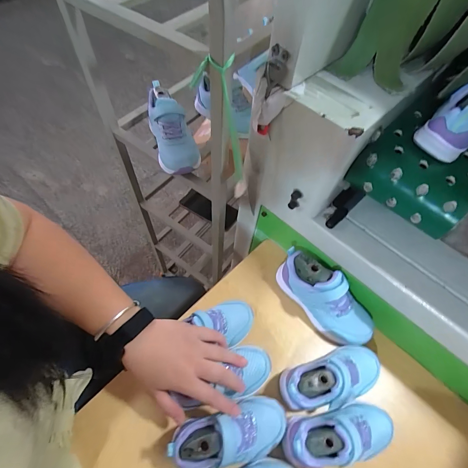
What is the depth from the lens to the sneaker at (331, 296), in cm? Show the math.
Edges: (287, 251), (367, 342)
Physical span across the view: about 20.1 cm
Span in pixels = sqrt((367 - 287)^2 + (342 - 251)^2) = 121 px
Focal length: about 280 px
Distance = focal length * physical span / span in pixels = 280 * 20.1 / 121 = 46.5 cm
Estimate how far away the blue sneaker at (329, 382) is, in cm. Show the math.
Edges: (283, 402), (379, 360)
Physical span across the view: about 15.2 cm
Span in pixels = sqrt((379 - 283)^2 + (402 - 360)^2) = 105 px
Distance = focal length * physical span / span in pixels = 280 * 15.2 / 105 = 40.5 cm
